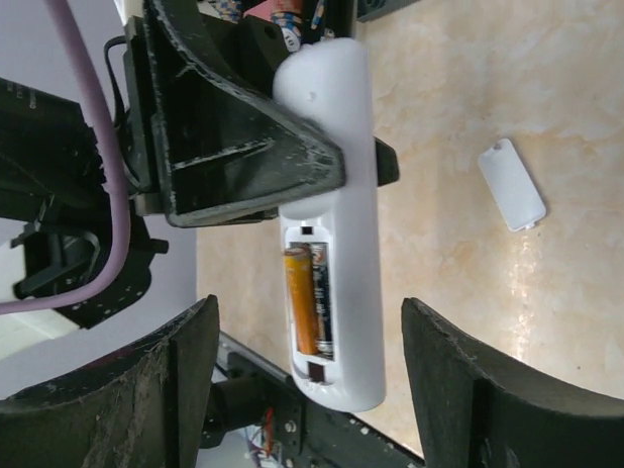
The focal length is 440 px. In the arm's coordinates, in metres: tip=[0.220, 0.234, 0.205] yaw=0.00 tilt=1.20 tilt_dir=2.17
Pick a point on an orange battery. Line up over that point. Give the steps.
Orange battery: pixel (298, 255)
Spot straight below the gripper: (354, 302)
Error right in the image ≈ -0.020 m
Error up in the image ≈ 0.017 m
Image right, in the arm's axes = (cos(yaw), sin(yaw)) = (cos(0.00), sin(0.00)) = (1.000, 0.000)
Image up, in the arm's axes = (-sin(yaw), cos(yaw)) = (0.000, 1.000)
Move = error right · image right + error up · image up = -0.020 · (1.000, 0.000) + 0.017 · (0.000, 1.000) = (-0.020, 0.017) m
Goal = tip + move = (0.220, 0.234) + (-0.020, 0.017) = (0.200, 0.251) m
Length of the move = √((-0.020)² + 0.017²) = 0.026 m
Already lined up (within 0.02 m)? 0.026 ≥ 0.02, so no
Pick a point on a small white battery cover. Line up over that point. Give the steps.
Small white battery cover: pixel (515, 196)
Spot straight below the gripper: (354, 302)
Error right in the image ≈ -0.038 m (measured in the arm's xy plane; from this camera angle, the point appears right of the landing spot)
Error up in the image ≈ 0.056 m
Image right, in the arm's axes = (cos(yaw), sin(yaw)) = (cos(0.00), sin(0.00)) = (1.000, 0.000)
Image up, in the arm's axes = (-sin(yaw), cos(yaw)) = (0.000, 1.000)
Move = error right · image right + error up · image up = -0.038 · (1.000, 0.000) + 0.056 · (0.000, 1.000) = (-0.038, 0.056) m
Goal = tip + move = (0.220, 0.234) + (-0.038, 0.056) = (0.182, 0.290) m
Length of the move = √((-0.038)² + 0.056²) = 0.068 m
Already lined up (within 0.02 m)? 0.068 ≥ 0.02, so no
